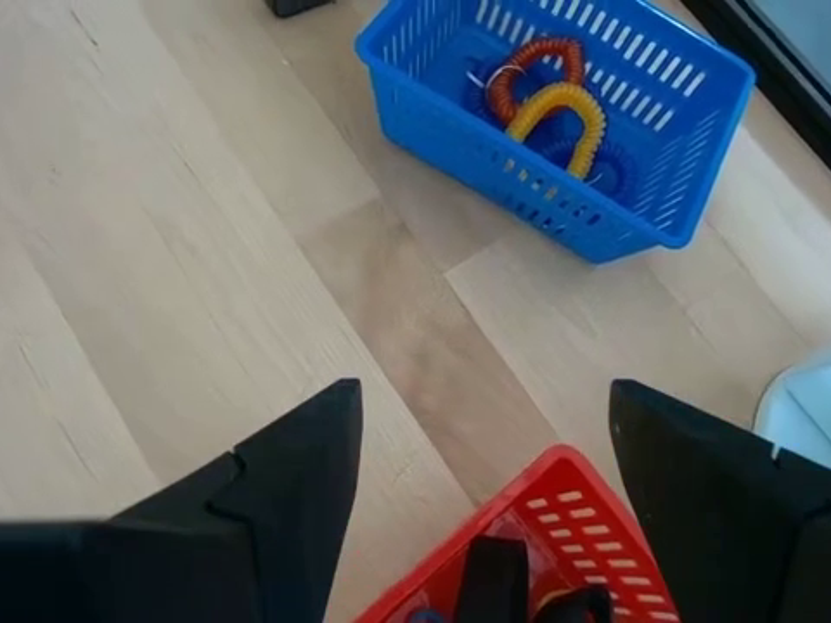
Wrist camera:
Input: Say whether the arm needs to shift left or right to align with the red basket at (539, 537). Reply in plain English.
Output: Right, I think.
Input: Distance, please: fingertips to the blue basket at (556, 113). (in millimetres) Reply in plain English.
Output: The blue basket at (556, 113) is 201 mm away.
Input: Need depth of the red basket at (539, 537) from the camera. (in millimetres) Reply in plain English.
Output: I'd say 224 mm.
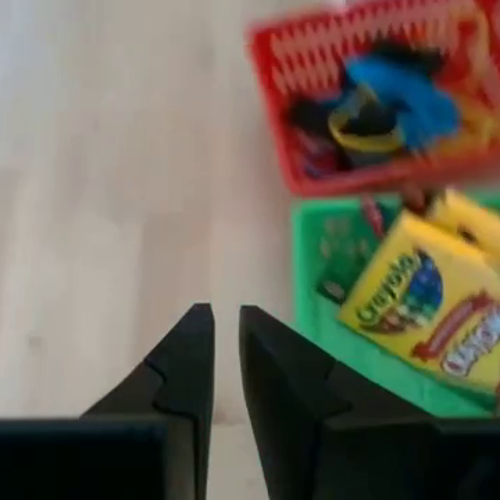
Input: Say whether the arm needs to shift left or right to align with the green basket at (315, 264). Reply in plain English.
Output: Right, I think.
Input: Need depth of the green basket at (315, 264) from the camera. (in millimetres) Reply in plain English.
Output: I'd say 240 mm.
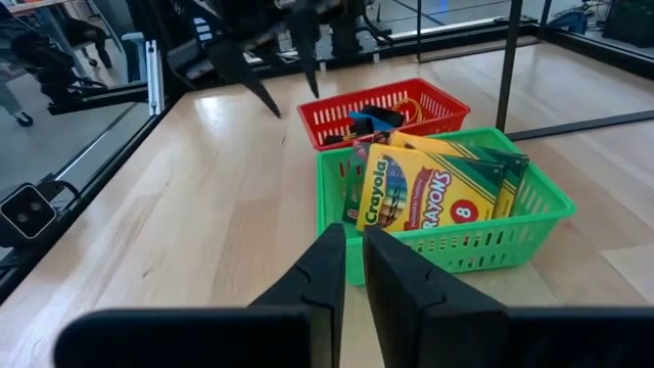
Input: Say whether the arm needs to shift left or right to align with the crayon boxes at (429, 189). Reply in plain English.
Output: Right, I think.
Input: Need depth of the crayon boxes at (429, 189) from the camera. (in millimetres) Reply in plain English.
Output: I'd say 241 mm.
